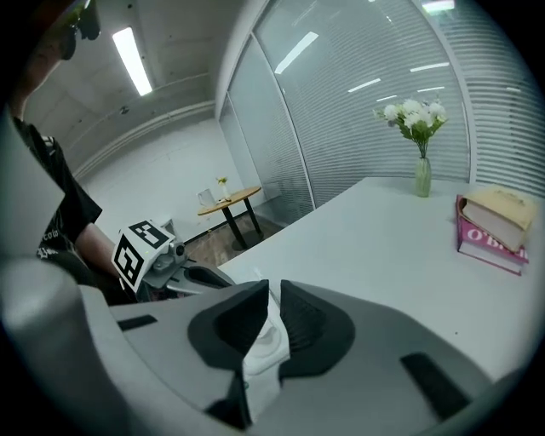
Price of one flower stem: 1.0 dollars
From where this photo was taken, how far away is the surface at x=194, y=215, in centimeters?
285.7
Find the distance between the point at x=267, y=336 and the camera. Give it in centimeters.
14.2
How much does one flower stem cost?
One flower stem costs 1.0 dollars.
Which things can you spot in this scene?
Gripper, white table, vase of flowers, books, small wooden table, person, black-and-white markers
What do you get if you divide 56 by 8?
Dividing 56 by 8 gives 7.
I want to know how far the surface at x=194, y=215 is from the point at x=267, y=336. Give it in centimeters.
335.7
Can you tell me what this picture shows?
A gripper is held over a white table in a room with glass partitions and blinds, with flowers and books on the table and a person at the left.
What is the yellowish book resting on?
A pink book
